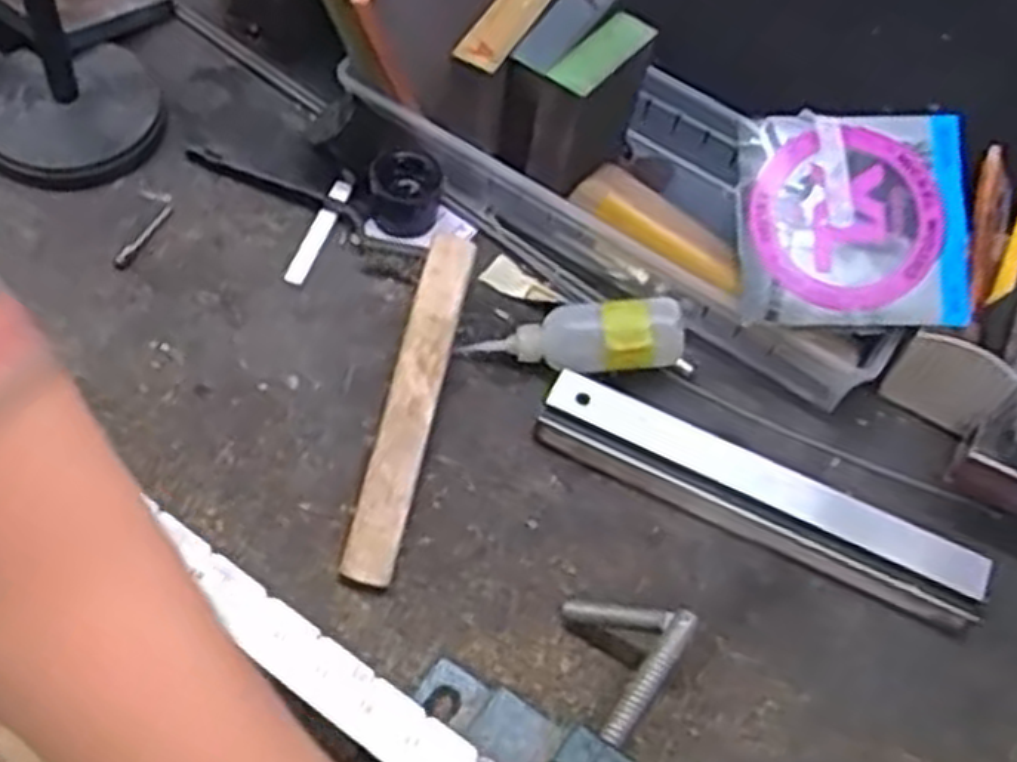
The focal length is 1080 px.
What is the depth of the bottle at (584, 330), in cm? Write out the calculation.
Edges: (456, 350), (685, 333)
Physical size ≈ 12.3 cm
Size in the image = √((685 - 456)² + (350 - 333)²) = 230 px
Distance from the camera = focal length · physical size / size in the image = 1080 · 12.3 / 230 = 57.8 cm
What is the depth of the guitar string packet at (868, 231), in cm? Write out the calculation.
Edges: (738, 218), (968, 218)
Physical size ≈ 11.7 cm
Size in the image = 968 - 738 = 230 px
Distance from the camera = focal length · physical size / size in the image = 1080 · 11.7 / 230 = 54.9 cm
